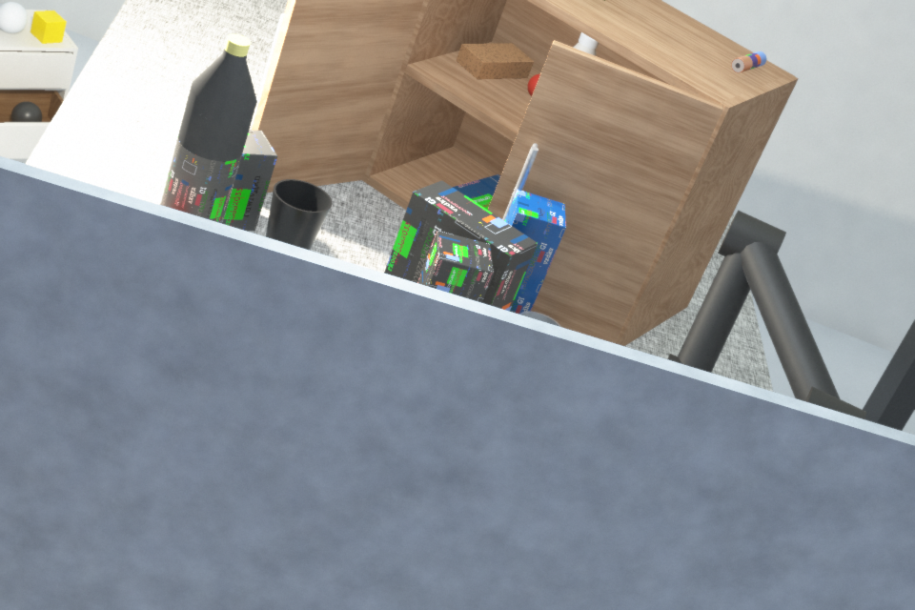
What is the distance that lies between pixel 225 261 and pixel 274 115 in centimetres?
80.6

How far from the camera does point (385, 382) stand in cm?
155.2

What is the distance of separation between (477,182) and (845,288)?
2.318 metres

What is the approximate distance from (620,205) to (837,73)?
2.293 metres

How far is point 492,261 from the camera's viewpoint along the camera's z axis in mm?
1963

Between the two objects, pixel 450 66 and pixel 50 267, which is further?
pixel 450 66

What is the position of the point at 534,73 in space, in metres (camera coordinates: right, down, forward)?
(0.122, -0.367, 2.498)

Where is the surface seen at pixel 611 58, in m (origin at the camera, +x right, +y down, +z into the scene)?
(0.238, -0.381, 2.435)

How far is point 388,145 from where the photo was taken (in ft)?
8.083

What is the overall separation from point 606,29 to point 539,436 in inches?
31.75

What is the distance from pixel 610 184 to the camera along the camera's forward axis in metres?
2.160

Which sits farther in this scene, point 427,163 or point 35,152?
point 427,163

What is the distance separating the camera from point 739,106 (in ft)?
6.954

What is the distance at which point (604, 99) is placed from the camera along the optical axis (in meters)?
2.102

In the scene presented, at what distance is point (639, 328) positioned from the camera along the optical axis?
7.645 feet

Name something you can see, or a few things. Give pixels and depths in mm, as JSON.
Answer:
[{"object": "box", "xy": [495, 61], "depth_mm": 2407}, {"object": "battery", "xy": [748, 62], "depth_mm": 2208}]

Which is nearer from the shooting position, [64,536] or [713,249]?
[64,536]

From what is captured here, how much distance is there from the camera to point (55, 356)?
155.2cm
